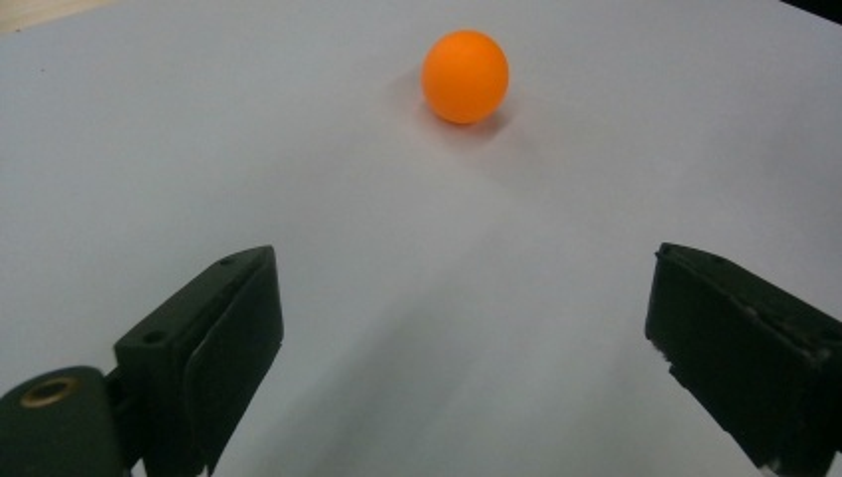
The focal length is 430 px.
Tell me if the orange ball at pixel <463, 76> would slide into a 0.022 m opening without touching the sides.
Nope.
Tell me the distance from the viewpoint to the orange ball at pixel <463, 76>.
7.2 in.
